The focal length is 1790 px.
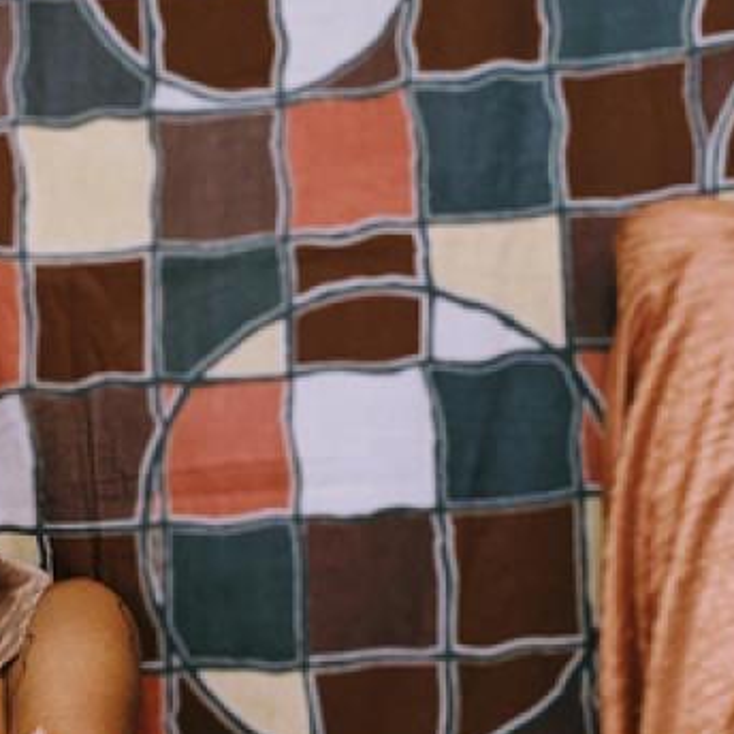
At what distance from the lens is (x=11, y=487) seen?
5.78ft

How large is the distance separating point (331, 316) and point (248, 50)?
0.28 meters

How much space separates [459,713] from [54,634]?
1.34 feet

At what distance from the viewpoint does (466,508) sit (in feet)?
5.60

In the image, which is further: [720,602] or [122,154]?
[122,154]

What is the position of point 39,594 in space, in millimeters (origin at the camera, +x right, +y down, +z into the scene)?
(-289, 201, 1575)

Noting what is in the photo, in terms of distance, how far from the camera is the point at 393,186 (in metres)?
1.73

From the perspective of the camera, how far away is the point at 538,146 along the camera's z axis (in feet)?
5.63

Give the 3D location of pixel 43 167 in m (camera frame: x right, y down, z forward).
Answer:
(-0.32, -0.20, 1.78)

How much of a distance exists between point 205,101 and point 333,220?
177 millimetres

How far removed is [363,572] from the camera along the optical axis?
172cm

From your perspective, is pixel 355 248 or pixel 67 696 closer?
pixel 67 696

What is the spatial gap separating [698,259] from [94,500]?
0.63m

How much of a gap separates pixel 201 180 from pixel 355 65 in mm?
188

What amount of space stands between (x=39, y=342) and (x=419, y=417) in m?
0.39

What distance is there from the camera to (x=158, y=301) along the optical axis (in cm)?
176

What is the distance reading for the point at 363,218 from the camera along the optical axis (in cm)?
174

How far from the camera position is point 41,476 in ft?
5.77

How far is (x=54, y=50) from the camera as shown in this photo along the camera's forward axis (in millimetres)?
1791

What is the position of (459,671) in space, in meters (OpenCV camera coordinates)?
(0.09, 0.28, 1.70)

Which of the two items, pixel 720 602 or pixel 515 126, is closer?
pixel 720 602
